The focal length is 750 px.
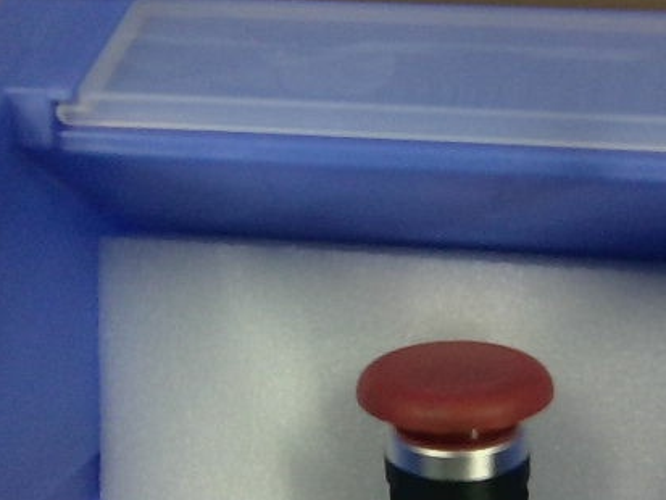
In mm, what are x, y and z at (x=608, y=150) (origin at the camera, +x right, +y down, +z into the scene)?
(50, -18, 136)

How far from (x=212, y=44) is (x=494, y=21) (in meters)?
0.06

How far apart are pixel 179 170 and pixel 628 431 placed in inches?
4.83

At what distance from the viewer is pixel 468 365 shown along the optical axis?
165 millimetres

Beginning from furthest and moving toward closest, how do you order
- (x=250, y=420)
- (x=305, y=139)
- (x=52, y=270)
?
(x=250, y=420)
(x=52, y=270)
(x=305, y=139)

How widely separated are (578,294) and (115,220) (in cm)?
11.2

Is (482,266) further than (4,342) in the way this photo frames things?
Yes

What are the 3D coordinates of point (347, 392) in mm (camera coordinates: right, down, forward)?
(4, 36, 187)

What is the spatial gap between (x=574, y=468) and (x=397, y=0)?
0.406 feet

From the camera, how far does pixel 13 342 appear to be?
0.15 metres

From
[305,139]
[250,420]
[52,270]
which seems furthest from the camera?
[250,420]

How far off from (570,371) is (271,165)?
90mm

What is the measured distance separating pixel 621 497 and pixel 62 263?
14.5 centimetres

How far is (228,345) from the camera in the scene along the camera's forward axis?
188 millimetres

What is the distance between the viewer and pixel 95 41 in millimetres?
153

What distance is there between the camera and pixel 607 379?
0.18 metres

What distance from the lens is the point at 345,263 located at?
182 mm

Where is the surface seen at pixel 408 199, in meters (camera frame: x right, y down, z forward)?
(0.016, -0.010, 0.155)

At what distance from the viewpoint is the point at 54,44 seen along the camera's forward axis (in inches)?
5.94

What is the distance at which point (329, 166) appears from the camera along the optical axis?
14.3 cm

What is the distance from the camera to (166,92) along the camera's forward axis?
148 mm

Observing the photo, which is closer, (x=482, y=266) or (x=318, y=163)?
(x=318, y=163)

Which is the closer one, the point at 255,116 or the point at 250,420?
the point at 255,116
